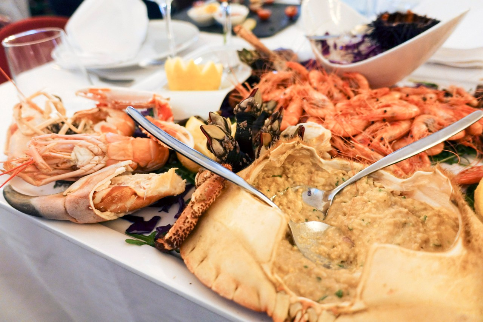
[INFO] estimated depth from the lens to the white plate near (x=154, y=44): 0.615 m
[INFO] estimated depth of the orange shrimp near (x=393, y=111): 0.388 m
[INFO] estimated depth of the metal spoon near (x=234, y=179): 0.257 m
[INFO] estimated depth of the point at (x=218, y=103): 0.407 m
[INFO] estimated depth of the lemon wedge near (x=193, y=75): 0.430 m
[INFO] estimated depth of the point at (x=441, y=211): 0.262 m
